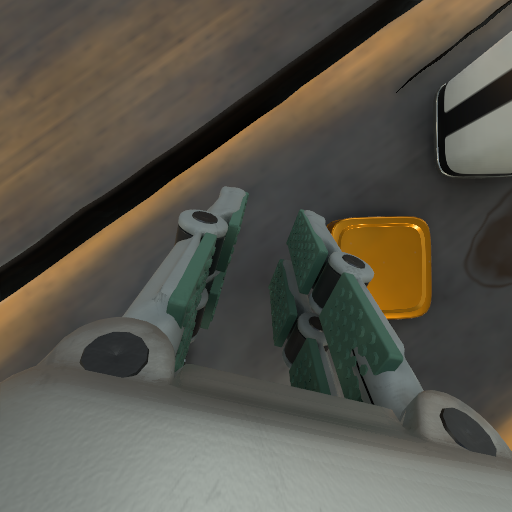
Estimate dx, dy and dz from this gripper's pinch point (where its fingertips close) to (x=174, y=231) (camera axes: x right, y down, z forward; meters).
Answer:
(-0.064, -0.020, 0.075)

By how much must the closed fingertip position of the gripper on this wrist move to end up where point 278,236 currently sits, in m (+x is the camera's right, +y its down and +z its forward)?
(0.016, -0.017, 0.080)

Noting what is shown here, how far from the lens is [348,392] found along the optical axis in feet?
0.22

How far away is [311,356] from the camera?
9.2 centimetres

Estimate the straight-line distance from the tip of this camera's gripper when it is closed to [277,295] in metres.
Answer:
0.02

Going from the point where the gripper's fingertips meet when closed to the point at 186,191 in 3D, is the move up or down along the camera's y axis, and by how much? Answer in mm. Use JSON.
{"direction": "up", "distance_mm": 51}

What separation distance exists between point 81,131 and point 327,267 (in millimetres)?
210

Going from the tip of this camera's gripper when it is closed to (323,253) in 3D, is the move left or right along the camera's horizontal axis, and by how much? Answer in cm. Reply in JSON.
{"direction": "right", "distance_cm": 2.3}

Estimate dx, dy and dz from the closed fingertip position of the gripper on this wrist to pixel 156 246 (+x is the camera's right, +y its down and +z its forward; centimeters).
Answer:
(-7.7, -0.9, 7.5)

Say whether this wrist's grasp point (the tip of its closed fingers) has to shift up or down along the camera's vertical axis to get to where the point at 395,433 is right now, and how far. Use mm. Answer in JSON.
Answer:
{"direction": "down", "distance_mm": 25}

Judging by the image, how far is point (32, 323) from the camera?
0.20m

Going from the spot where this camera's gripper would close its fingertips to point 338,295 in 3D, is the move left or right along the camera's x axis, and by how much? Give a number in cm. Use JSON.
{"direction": "right", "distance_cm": 2.4}

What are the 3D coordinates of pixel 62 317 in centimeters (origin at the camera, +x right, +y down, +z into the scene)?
(-14.5, 4.6, 20.1)

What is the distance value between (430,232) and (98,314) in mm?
268

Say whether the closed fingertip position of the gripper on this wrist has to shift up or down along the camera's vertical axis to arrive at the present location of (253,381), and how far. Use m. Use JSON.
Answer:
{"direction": "down", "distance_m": 0.019}

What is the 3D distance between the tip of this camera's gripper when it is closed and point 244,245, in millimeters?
80

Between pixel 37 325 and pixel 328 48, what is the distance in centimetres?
32.0

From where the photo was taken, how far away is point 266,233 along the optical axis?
208 millimetres

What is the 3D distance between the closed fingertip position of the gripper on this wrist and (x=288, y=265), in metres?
0.02

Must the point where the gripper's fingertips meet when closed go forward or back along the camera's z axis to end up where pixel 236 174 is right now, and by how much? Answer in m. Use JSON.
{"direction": "forward", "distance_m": 0.077}
